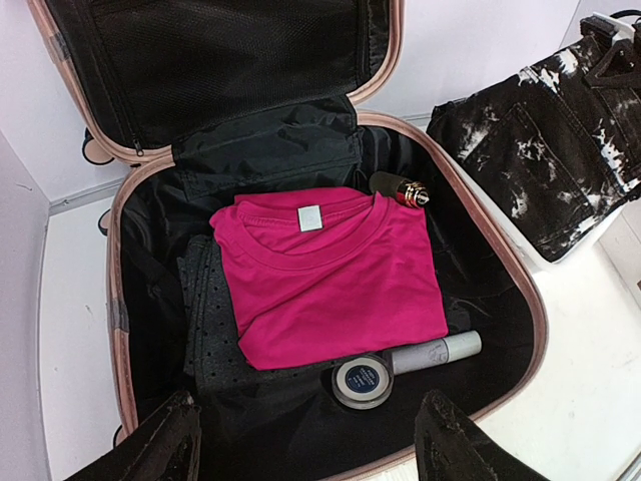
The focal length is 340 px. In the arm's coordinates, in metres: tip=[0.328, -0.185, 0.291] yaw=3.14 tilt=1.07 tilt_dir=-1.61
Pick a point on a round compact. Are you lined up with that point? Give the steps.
Round compact: at (362, 383)
Going straight down, the gripper lands at: (294, 437)
Offset right in the image ≈ 0.068 m
Offset up in the image ≈ 0.056 m
Image right, in the arm's axes = (cos(yaw), sin(yaw)) = (cos(3.14), sin(3.14)) = (-1.000, 0.002)
Image up, in the arm's axes = (-sin(yaw), cos(yaw)) = (-0.002, -1.000)
Move = offset right * image right + offset up * image up = 0.068 * (-1.000, 0.002) + 0.056 * (-0.002, -1.000) = (-0.068, -0.056) m
Goal = tip + move = (0.328, -0.185) + (-0.068, -0.056) = (0.260, -0.241) m
Distance to move = sqrt((-0.068)^2 + (-0.056)^2) = 0.088 m
Lined up (within 0.02 m)? 0.088 >= 0.02, so no
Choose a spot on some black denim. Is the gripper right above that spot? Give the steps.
Black denim: at (548, 139)
Going straight down, the gripper lands at: (294, 437)
Offset right in the image ≈ 0.260 m
Offset up in the image ≈ 0.246 m
Image right, in the arm's axes = (cos(yaw), sin(yaw)) = (cos(3.14), sin(3.14)) = (-1.000, 0.002)
Image up, in the arm's axes = (-sin(yaw), cos(yaw)) = (-0.002, -1.000)
Move = offset right * image right + offset up * image up = 0.260 * (-1.000, 0.002) + 0.246 * (-0.002, -1.000) = (-0.260, -0.245) m
Goal = tip + move = (0.328, -0.185) + (-0.260, -0.245) = (0.068, -0.430) m
Distance to move = sqrt((-0.260)^2 + (-0.245)^2) = 0.357 m
Lined up (within 0.02 m)? 0.357 >= 0.02, so no
